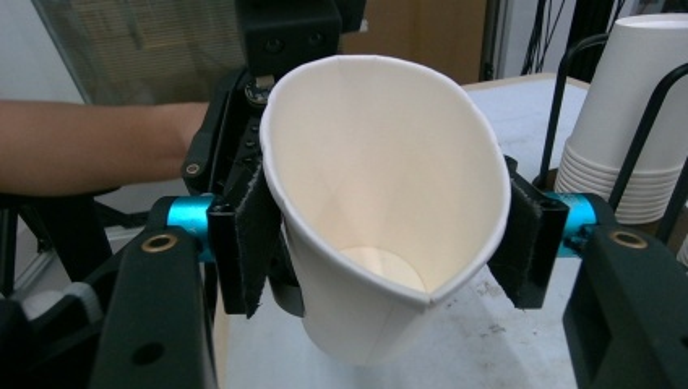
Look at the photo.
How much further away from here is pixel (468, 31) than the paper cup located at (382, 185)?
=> 65 inches
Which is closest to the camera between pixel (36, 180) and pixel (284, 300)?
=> pixel (284, 300)
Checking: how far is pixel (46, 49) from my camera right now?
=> 63 inches
